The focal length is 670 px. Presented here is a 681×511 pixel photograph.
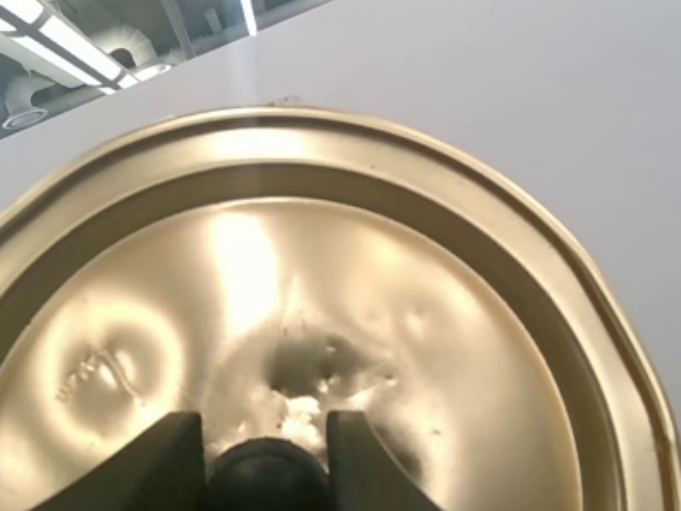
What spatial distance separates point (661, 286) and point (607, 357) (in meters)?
0.154

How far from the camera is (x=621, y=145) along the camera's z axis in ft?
0.964

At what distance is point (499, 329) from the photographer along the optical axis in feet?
0.482

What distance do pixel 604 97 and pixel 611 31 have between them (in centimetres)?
3.5

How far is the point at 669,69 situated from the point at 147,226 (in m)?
0.260

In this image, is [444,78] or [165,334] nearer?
[165,334]

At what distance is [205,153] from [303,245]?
0.096 feet

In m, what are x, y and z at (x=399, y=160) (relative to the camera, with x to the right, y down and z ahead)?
(0.013, -0.020, 0.145)

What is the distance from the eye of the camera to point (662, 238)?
28.0 centimetres

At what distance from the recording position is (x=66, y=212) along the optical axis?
0.143 meters

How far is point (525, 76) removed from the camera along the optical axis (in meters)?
0.305

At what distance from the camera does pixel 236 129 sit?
0.147 metres

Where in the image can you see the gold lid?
(463, 379)

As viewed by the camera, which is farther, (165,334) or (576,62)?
(576,62)

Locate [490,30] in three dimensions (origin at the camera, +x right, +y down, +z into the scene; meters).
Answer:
(0.070, -0.104, 0.312)

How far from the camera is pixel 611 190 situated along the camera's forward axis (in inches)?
11.33

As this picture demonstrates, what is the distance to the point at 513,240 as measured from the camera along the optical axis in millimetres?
143
